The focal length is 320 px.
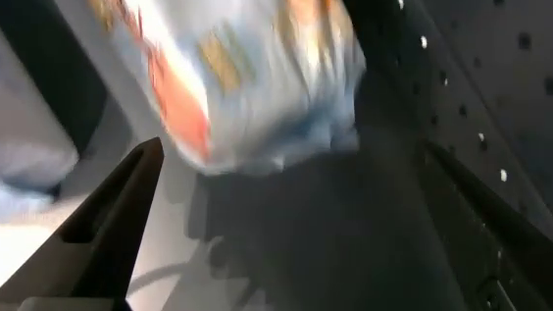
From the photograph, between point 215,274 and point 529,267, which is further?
point 215,274

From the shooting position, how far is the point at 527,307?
0.238ft

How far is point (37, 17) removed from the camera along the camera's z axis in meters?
0.18

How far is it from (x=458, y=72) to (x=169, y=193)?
0.588ft

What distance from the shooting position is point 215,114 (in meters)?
0.10

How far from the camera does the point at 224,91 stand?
10.6 centimetres

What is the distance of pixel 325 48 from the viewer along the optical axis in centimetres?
11.6

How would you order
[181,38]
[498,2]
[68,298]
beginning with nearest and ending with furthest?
[68,298] → [181,38] → [498,2]

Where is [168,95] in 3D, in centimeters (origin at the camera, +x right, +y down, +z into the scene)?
(-4.1, -2.2, 11.9)

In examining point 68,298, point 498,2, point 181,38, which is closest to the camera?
point 68,298

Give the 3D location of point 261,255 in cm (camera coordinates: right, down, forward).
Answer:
(-1.0, 5.8, 18.6)

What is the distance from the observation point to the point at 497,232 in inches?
3.31

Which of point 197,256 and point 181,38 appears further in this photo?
point 197,256

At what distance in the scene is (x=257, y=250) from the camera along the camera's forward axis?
7.31 inches

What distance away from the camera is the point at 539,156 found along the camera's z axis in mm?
177

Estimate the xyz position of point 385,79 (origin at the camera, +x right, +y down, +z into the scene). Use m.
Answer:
(0.074, -0.052, 0.227)

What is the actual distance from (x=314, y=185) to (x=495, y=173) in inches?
4.28

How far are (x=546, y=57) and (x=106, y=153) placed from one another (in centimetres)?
22.3

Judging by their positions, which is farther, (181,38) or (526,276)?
(181,38)

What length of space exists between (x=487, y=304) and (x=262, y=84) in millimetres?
88

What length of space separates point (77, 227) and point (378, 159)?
18.4 cm

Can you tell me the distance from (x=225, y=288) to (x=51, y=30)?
0.18 metres

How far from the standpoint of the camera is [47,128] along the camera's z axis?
0.15 metres
